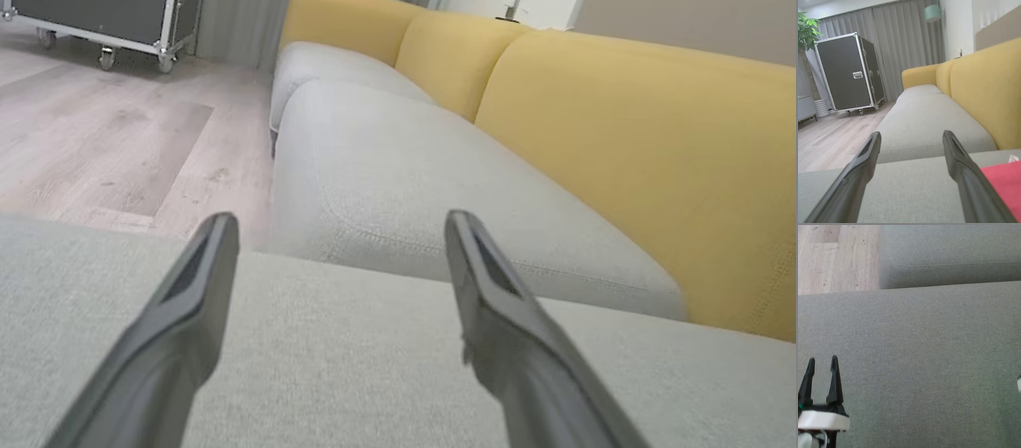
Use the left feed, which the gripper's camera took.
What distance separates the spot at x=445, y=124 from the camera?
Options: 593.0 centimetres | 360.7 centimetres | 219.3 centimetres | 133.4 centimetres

133.4 centimetres

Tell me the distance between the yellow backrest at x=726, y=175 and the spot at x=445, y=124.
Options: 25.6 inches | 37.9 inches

25.6 inches

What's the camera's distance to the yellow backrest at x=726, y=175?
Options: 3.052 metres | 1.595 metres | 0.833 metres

0.833 metres

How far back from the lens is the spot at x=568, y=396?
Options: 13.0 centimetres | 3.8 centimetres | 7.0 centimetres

7.0 centimetres

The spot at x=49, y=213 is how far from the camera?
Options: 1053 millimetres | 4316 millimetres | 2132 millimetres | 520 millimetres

1053 millimetres

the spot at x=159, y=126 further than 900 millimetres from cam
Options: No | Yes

Yes

